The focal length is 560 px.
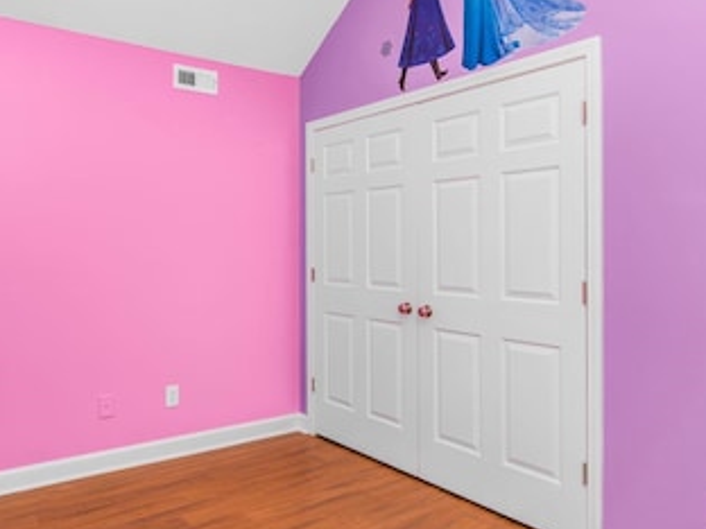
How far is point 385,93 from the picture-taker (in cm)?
329

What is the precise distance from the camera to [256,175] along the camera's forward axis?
12.0 ft

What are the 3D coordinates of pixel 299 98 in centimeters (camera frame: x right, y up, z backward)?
(-42, 118, -389)

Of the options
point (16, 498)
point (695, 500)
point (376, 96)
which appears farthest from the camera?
point (376, 96)

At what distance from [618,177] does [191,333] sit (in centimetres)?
240

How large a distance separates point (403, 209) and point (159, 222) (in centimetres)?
144

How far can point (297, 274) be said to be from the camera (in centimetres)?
393

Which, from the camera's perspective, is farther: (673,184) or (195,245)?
(195,245)

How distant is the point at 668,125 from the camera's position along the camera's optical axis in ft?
7.29

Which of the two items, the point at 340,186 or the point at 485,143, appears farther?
the point at 340,186

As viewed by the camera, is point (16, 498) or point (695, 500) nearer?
point (695, 500)

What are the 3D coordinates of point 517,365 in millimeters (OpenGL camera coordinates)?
(709, -456, -2693)

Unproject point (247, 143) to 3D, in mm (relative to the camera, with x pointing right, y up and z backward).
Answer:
(-731, 806, -3604)

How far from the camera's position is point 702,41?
214cm

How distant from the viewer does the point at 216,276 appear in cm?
347

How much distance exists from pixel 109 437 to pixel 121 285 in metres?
0.87

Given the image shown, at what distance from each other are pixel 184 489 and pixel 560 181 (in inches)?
92.2

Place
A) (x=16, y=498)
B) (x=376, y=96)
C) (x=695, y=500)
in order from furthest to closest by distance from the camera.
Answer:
(x=376, y=96)
(x=16, y=498)
(x=695, y=500)

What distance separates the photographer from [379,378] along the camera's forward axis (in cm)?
338

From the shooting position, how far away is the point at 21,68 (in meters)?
2.65

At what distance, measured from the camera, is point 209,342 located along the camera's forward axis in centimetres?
345

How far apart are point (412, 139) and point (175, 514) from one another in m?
2.28

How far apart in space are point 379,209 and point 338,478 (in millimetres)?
1548
